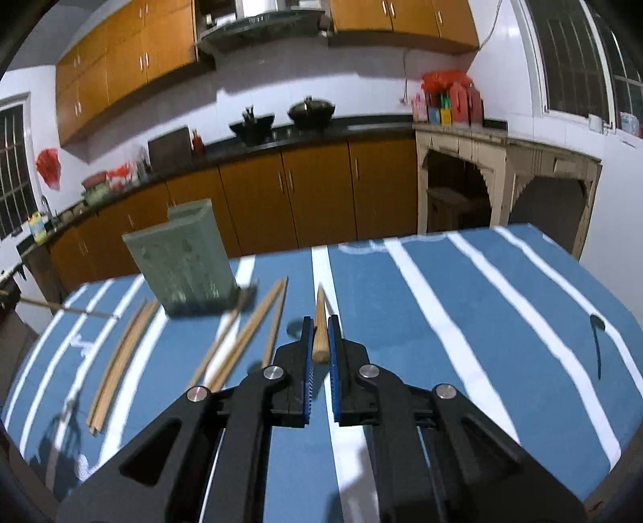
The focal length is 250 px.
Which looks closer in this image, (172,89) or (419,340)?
(419,340)

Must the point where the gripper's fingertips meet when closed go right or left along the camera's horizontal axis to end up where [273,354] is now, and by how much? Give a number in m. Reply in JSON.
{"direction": "left", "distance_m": 0.055}

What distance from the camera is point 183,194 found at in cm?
134.0

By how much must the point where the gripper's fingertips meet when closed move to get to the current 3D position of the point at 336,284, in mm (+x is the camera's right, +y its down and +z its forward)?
(22, -3, 229)

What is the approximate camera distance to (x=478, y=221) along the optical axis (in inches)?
43.40

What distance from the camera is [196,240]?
270mm

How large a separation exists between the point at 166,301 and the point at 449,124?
2.002 m

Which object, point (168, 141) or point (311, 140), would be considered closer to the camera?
point (311, 140)

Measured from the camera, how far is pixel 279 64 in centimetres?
141.9

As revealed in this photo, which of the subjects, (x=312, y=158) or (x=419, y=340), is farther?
(x=312, y=158)

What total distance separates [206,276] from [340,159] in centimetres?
121.0

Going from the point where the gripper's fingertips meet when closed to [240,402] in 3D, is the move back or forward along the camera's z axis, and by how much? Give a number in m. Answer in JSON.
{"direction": "back", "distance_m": 0.073}

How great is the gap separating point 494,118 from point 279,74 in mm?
1660

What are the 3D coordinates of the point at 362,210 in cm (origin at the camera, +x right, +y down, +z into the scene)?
(25.5, -31.2, 149.9)

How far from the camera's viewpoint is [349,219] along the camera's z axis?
1.527m

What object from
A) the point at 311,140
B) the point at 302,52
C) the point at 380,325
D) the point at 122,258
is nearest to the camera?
the point at 380,325

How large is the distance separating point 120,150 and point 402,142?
2.391 m

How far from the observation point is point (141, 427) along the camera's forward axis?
16.8cm

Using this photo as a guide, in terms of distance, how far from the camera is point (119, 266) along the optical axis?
1.551m

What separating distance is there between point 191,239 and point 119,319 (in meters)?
0.259

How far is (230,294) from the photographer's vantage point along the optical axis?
1.095ft

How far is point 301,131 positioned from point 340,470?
1.666 metres

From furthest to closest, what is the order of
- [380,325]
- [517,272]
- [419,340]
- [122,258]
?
[122,258], [517,272], [380,325], [419,340]

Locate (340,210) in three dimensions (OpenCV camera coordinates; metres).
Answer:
(0.119, -0.310, 1.489)

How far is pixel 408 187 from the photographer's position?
4.677 feet

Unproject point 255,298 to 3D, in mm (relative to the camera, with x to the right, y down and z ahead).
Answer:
(-95, 54, 350)

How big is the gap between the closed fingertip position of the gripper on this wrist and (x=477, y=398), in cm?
17.7
